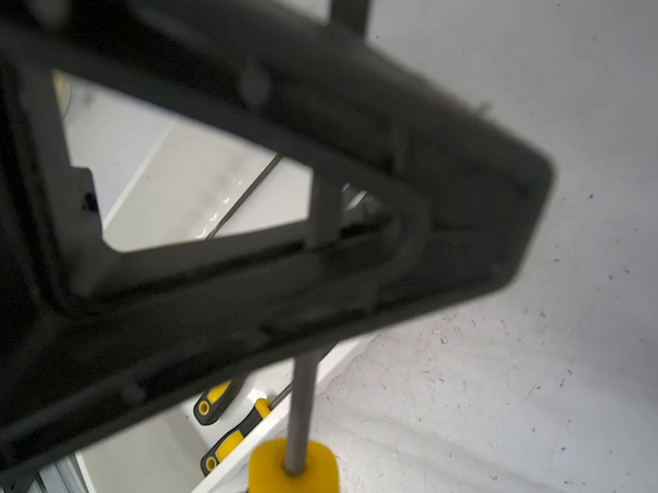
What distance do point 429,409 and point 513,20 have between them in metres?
0.198

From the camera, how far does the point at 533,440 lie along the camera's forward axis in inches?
7.38

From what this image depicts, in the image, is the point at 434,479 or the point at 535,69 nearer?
the point at 434,479

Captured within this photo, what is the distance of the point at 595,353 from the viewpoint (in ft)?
0.612

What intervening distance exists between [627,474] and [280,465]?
17.2 centimetres

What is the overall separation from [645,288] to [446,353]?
8.5cm

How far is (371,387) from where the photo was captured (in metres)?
0.223

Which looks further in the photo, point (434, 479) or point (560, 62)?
point (560, 62)

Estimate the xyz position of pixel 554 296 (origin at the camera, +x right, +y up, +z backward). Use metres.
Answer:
(0.103, -0.023, -0.198)

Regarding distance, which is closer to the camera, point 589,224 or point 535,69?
point 589,224

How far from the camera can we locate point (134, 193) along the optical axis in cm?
24.9

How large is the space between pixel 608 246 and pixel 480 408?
0.291 ft

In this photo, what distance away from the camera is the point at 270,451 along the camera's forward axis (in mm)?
74

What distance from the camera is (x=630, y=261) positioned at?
190 millimetres

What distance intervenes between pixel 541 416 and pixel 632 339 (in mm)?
48

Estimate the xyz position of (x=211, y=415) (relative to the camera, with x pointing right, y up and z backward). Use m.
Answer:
(-0.078, -0.105, -0.253)

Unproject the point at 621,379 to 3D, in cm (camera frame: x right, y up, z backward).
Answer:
(12.2, -5.3, -18.1)

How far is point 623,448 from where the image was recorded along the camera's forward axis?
175 millimetres

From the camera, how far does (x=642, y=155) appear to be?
19.9cm

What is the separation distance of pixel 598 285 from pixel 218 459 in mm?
222

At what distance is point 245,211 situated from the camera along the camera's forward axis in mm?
284
